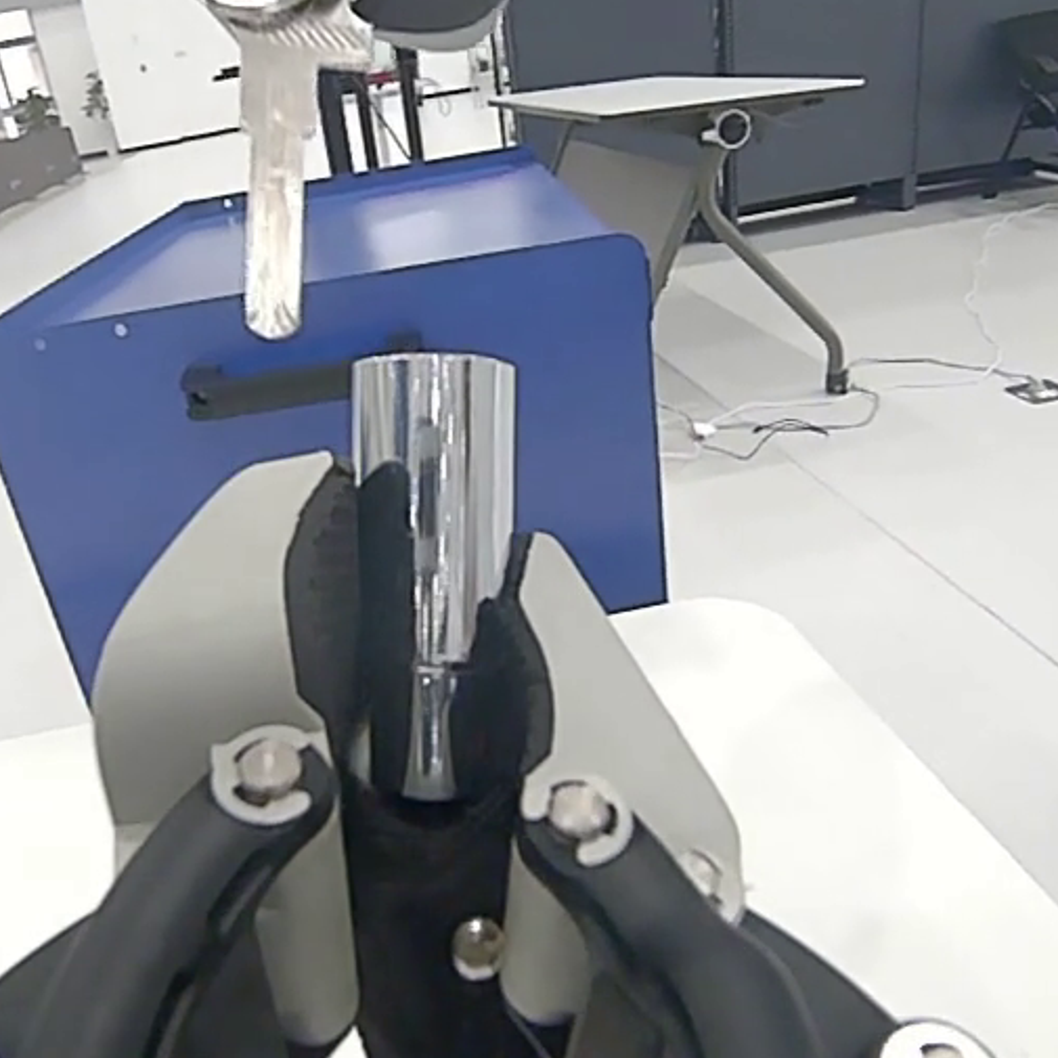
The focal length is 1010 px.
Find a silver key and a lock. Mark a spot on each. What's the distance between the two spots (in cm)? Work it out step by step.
Silver key: pixel (273, 168), depth: about 13.5 cm
Lock: pixel (430, 482), depth: about 11.8 cm
Difference across the image: about 4.9 cm
Depth difference = 13.5 - 11.8 = 1.7 cm
Total distance = sqrt(difference across the image^2 + depth difference^2) = sqrt(4.9^2 + 1.7^2) = 5.2 cm
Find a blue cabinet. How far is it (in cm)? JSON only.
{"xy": [99, 422], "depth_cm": 60.4}
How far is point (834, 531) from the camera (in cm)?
197.5
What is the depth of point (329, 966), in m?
0.096
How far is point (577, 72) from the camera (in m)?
3.769
